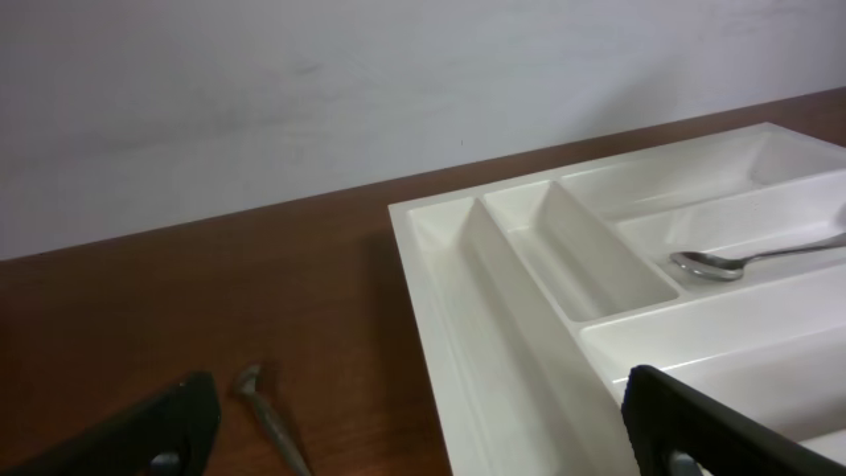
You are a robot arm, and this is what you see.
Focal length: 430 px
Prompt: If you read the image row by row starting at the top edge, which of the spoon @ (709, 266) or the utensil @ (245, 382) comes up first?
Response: the spoon

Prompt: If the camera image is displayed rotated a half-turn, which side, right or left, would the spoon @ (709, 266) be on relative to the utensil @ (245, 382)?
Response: left

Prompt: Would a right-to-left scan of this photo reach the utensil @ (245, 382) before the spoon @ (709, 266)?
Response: no

